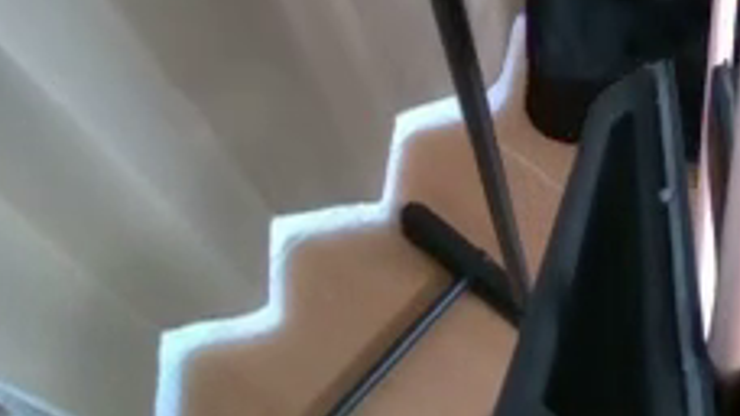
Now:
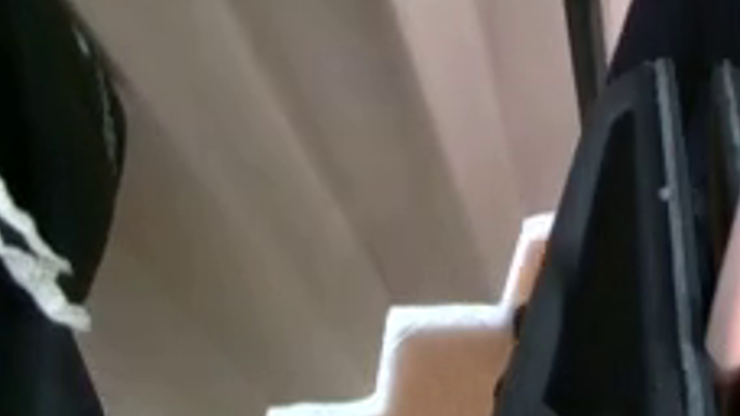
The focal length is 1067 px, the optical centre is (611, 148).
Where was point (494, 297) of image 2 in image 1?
[375, 195]
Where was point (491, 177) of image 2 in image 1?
[355, 76]
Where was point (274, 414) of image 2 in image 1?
[168, 337]
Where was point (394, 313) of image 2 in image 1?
[278, 223]
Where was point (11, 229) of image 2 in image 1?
out of view
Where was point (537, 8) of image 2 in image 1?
out of view
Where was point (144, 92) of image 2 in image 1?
out of view
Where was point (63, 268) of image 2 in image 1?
out of view
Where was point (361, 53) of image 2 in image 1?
out of view
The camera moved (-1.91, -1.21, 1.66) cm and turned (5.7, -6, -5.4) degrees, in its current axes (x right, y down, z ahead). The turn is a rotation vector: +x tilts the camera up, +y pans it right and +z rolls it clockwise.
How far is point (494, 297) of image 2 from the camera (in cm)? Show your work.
In image 1: (375, 195)
Lens distortion: small
Corrected for the turn = (375, 195) rotated by (-5.7, 6, 5.4) degrees = (480, 283)
Disparity in x = 480 - 494 = -14 px
Pixels from centre = 480 - 611 = -131 px
Depth = (focal length × move right - pixels from centre × move ahead) / disparity = (1067 × (-1.91) - (-131) × 1.66) / (-14) = (-2037.97 - (-217.46)) / (-14) = -1820.51 / (-14) = 130.0 cm
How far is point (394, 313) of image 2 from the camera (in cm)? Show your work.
In image 1: (278, 223)
Lens distortion: small
Corrected for the turn = (278, 223) rotated by (-5.7, 6, 5.4) degrees = (384, 301)
Disparity in y = 301 - 313 = -12 px
Pixels from centre = 301 - 148 = 153 px
Depth = (focal length × move down - pixels from centre × move ahead) / disparity = (1067 × (-1.21) - 153 × 1.66) / (-12) = (-1291.07 - 253.98) / (-12) = -1545.05 / (-12) = 128.8 cm
